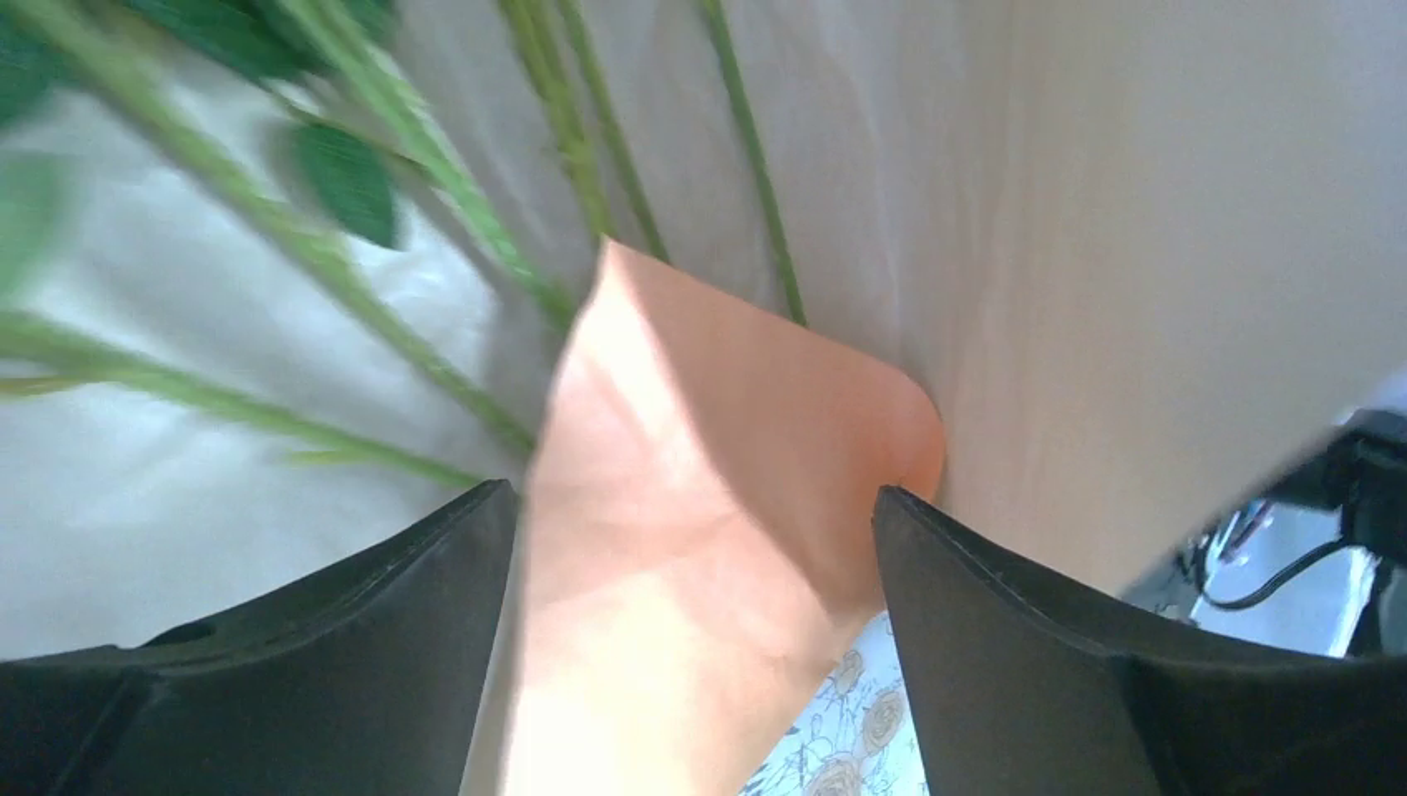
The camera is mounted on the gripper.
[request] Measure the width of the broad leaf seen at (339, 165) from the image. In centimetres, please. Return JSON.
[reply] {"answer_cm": 1.7}
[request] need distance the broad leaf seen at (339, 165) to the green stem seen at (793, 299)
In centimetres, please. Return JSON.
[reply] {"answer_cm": 14.9}
